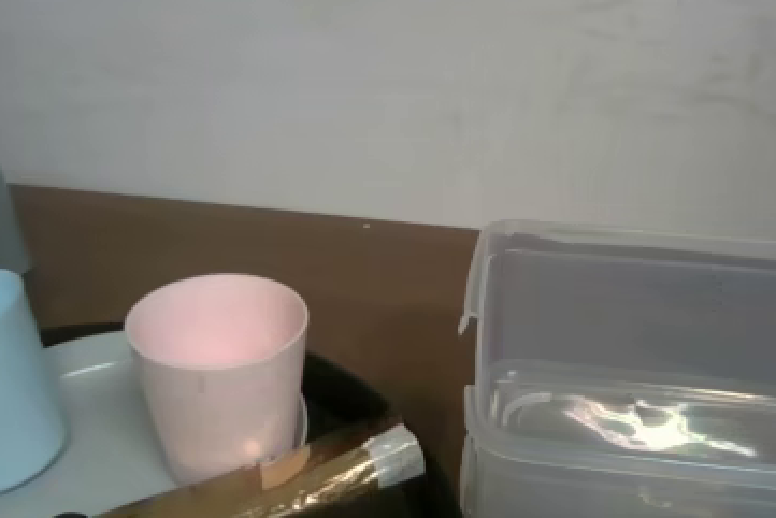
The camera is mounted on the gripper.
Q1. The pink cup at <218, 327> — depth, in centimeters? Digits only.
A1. 33.3

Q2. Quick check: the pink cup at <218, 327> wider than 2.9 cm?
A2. Yes.

